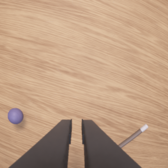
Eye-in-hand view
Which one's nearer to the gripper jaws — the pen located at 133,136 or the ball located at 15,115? ball
